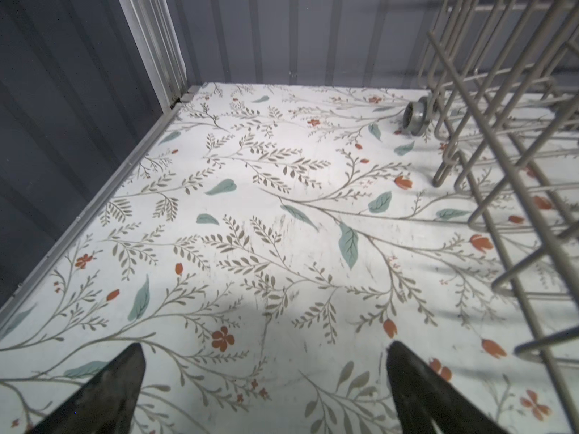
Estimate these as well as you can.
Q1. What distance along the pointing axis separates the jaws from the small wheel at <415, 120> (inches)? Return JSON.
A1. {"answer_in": 7.6}

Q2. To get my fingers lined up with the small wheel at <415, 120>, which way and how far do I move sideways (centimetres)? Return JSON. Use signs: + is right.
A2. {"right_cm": 15.3}

